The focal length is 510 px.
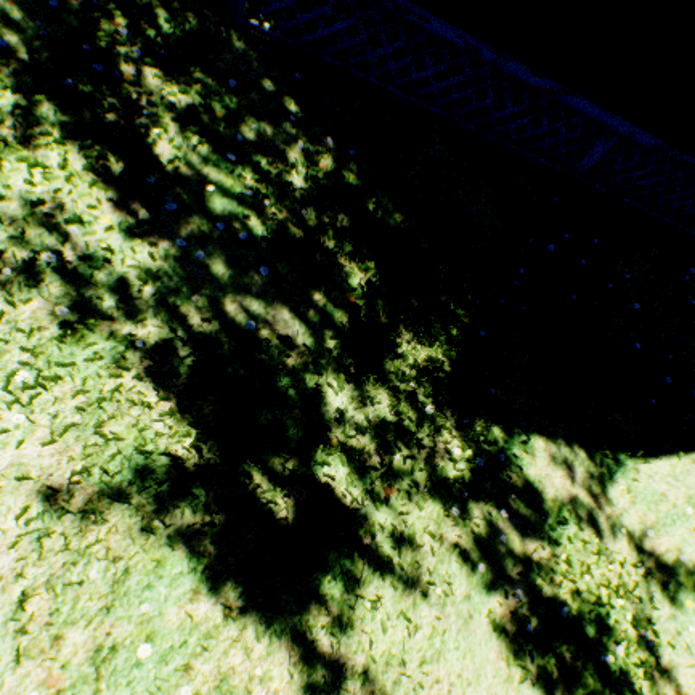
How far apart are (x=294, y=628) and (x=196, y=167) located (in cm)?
420

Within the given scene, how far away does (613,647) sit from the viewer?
177 inches

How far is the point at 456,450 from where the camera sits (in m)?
4.78

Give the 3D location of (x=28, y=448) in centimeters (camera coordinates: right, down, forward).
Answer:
(-214, 70, 340)

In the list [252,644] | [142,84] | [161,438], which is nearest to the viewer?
[252,644]

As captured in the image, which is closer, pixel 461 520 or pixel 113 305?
pixel 113 305

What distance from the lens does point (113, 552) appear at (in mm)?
3292

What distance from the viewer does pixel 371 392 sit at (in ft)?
15.4

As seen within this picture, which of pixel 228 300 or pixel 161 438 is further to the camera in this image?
pixel 228 300

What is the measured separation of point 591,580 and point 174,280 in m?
4.79

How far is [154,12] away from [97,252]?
3200mm

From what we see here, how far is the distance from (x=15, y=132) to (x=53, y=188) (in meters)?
0.60

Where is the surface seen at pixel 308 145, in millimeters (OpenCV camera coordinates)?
(-421, -2177, 5961)

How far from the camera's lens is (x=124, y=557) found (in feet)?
10.8

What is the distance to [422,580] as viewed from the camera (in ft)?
13.4

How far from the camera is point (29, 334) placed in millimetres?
3738

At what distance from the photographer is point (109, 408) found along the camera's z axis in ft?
12.3

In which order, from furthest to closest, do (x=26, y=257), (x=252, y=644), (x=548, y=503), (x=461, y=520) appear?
(x=548, y=503)
(x=461, y=520)
(x=26, y=257)
(x=252, y=644)

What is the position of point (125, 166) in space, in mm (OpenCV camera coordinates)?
(-1945, -1555, 4745)

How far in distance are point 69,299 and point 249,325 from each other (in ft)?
4.51

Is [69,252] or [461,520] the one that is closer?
[69,252]

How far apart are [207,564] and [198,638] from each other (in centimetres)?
48

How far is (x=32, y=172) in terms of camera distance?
4336 mm
